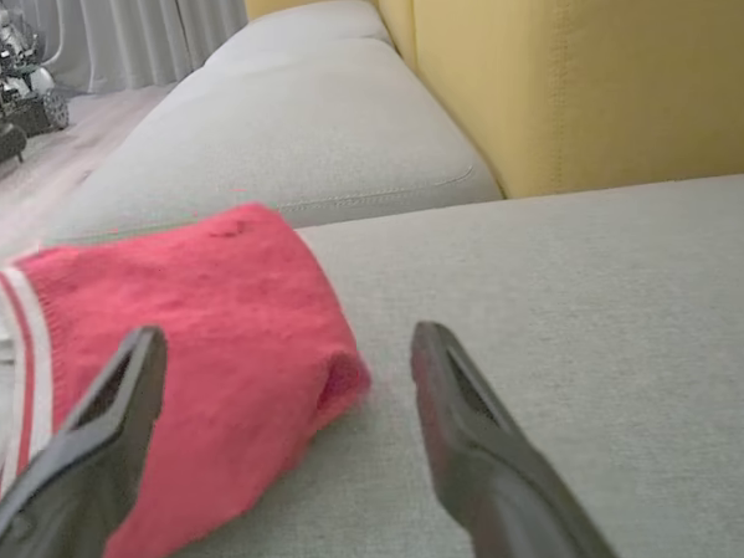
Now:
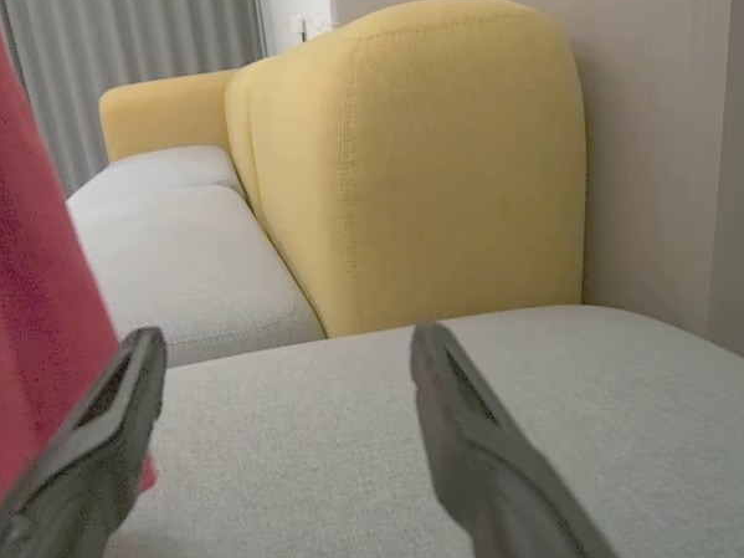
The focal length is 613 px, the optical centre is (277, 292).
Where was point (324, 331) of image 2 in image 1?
[504, 193]
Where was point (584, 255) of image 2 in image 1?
out of view
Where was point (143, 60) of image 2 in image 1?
out of view
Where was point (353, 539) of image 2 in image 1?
[611, 425]
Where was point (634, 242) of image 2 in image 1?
out of view
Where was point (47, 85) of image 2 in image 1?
out of view
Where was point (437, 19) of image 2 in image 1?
out of view
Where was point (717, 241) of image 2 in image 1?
out of view
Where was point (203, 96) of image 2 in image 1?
out of view
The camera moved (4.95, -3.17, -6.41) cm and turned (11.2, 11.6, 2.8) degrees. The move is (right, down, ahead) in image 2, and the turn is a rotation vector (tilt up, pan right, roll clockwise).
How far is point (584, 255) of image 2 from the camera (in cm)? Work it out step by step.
In image 1: out of view, so can't triangulate
Depth ≈ 73.5 cm
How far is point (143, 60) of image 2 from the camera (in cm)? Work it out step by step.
In image 1: out of view, so can't triangulate
Depth ≈ 367.7 cm
